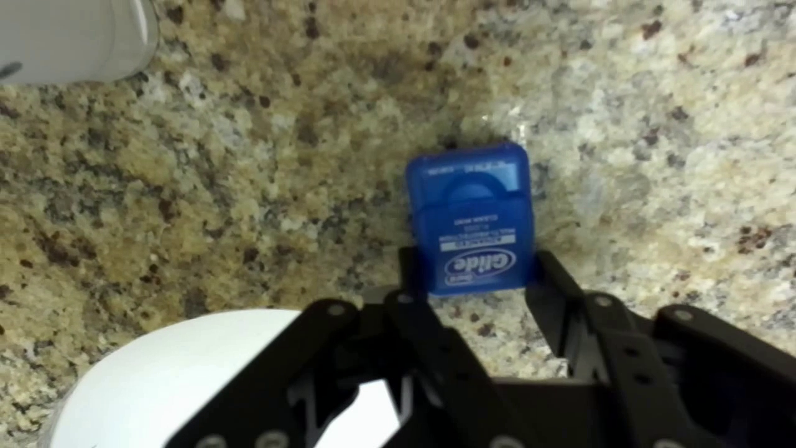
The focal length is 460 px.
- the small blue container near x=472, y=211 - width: 3.9 cm
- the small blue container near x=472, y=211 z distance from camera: 14.5 cm
